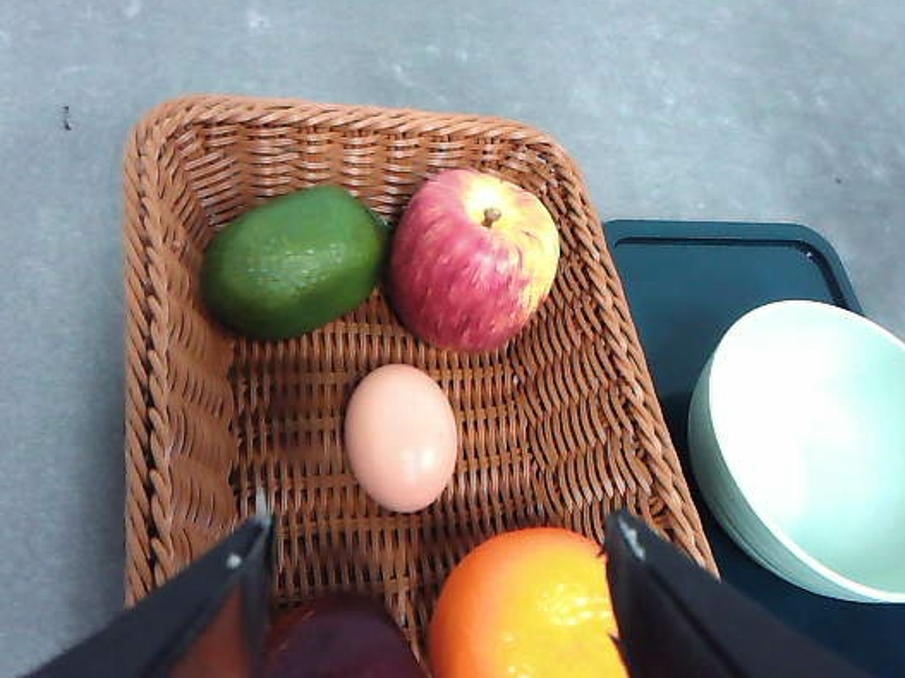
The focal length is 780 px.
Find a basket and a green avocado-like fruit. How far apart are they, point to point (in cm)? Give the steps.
Basket: pixel (232, 417), depth ≈ 31.7 cm
Green avocado-like fruit: pixel (297, 260), depth ≈ 30.0 cm
Difference across the image ≈ 6.9 cm
Depth difference = 31.7 − 30.0 = 1.7 cm
Straight-line distance = √(difference across the image² + depth difference²) = √(6.9² + 1.7²) = 7.1 cm
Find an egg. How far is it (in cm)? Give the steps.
Location: (400, 423)
Opposite edges: (401, 364), (401, 510)
Size in pixels = 510 − 364 = 146 px
Real size ≈ 5.7 cm
Depth = focal length × real size / size in pixels = 780 × 5.7 / 146 = 30.5 cm
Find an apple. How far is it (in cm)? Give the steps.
Location: (478, 239)
Opposite edges: (449, 347), (495, 178)
Size in pixels = √((495 − 449)² + (347 − 178)²) = 175 px
Real size ≈ 7.5 cm
Depth = focal length × real size / size in pixels = 780 × 7.5 / 175 = 33.4 cm
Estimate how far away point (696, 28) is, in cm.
56.4
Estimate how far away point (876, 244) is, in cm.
50.1
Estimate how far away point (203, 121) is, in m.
0.321
